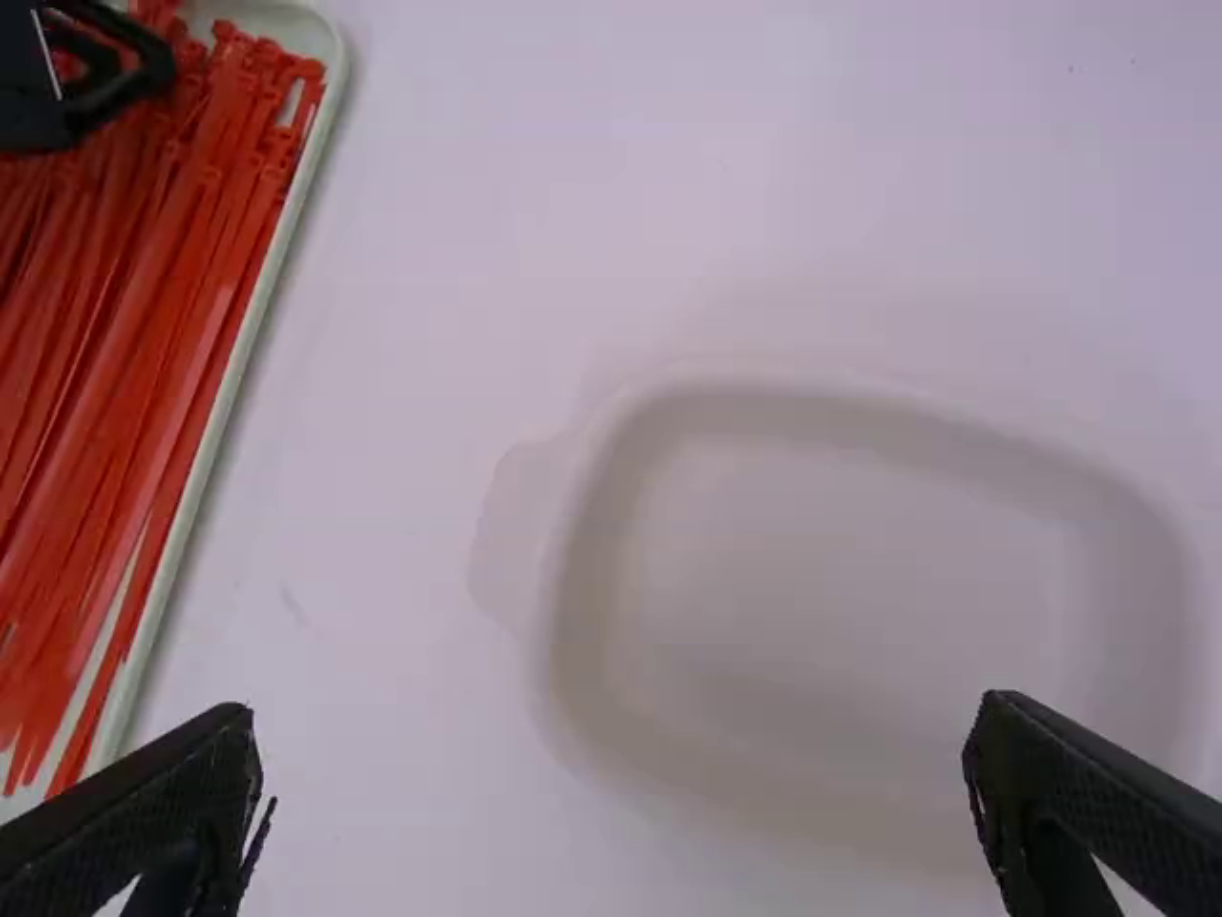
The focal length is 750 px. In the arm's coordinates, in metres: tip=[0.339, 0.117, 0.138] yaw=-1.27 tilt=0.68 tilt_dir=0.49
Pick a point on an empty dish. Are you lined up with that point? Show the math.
Empty dish: at (842, 610)
Going straight down, the gripper lands at: (695, 671)
Gap right in the picture ≈ 0.050 m
Gap up in the picture ≈ 0.020 m
Picture right, in the arm's axes = (cos(yaw), sin(yaw)) = (cos(-1.27), sin(-1.27)) = (0.296, -0.955)
Picture up, in the arm's axes = (-sin(yaw), cos(yaw)) = (0.955, 0.296)
Move = gap right × picture right + gap up × picture up = 0.050 × (0.296, -0.955) + 0.020 × (0.955, 0.296) = (0.034, -0.042) m
New position = tip + move = (0.339, 0.117) + (0.034, -0.042) = (0.373, 0.075) m
Length of the move = √(0.034² + (-0.042)²) = 0.054 m
Lined up (within 0.02 m)? 0.054 ≥ 0.02, so no
